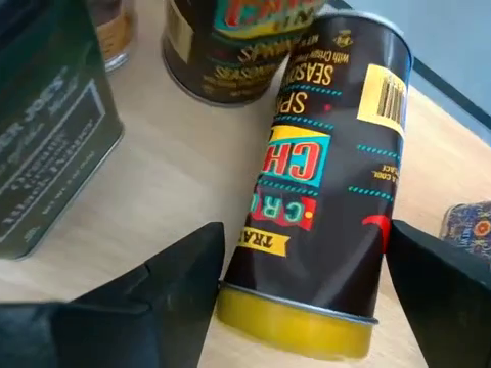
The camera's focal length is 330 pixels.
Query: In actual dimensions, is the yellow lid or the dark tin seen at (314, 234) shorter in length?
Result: The yellow lid
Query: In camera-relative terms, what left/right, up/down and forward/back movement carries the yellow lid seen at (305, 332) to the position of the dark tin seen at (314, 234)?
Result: Right 0.3 cm / up 2.4 cm / forward 0.7 cm
